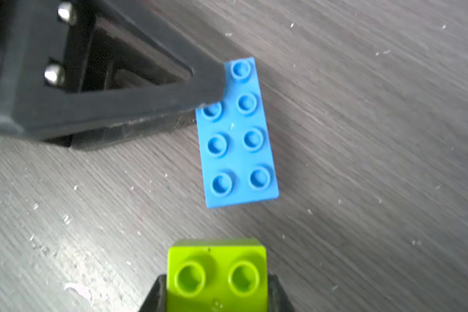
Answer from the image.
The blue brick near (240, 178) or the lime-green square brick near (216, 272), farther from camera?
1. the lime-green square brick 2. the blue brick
2.
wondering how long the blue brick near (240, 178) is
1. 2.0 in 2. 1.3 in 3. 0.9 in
1.
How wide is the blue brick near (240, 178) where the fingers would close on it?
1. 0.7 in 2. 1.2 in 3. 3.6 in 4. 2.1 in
2.
